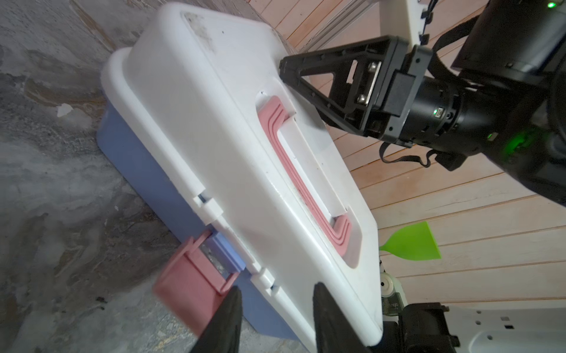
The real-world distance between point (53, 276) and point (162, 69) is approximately 0.136 meters.
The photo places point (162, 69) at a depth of 0.099 meters.
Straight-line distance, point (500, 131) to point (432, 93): 0.073 meters.
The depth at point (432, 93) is 0.172 meters.
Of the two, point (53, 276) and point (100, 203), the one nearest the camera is point (53, 276).
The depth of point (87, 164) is 0.152 meters.
